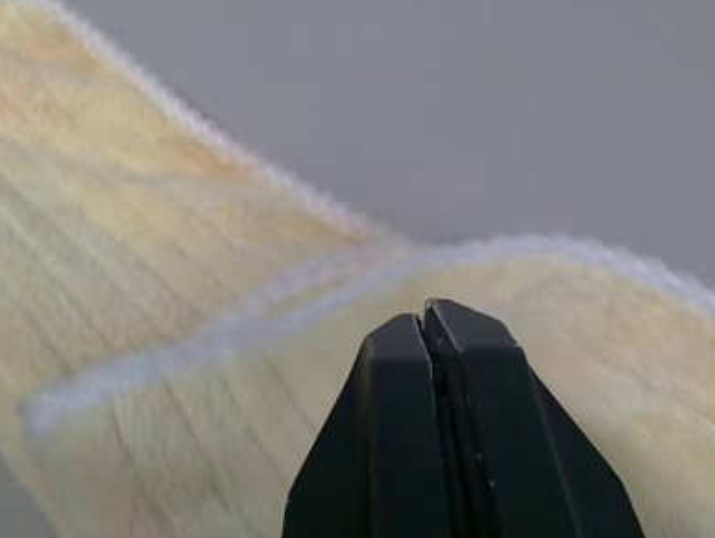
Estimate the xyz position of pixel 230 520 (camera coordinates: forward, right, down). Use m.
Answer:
(0.109, -0.019, 0.038)

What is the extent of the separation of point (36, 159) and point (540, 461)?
7.92 inches

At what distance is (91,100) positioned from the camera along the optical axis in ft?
0.822

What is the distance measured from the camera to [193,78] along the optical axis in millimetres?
295

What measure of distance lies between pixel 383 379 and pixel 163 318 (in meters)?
0.104

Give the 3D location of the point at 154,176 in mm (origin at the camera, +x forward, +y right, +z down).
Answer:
(221, -61, -28)

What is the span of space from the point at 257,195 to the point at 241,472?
0.114 m

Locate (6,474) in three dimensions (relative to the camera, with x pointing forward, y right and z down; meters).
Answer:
(0.142, -0.069, 0.040)

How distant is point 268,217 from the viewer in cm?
20.3

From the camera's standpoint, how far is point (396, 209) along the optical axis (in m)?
0.217

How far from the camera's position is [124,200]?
8.26 inches

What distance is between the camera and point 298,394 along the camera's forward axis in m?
0.124

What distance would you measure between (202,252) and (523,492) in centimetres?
14.1

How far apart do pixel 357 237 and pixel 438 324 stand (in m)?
0.109

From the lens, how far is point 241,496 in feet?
0.367

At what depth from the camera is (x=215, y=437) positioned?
0.400 feet

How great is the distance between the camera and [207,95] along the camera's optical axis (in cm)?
28.5

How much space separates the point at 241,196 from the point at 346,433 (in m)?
0.151
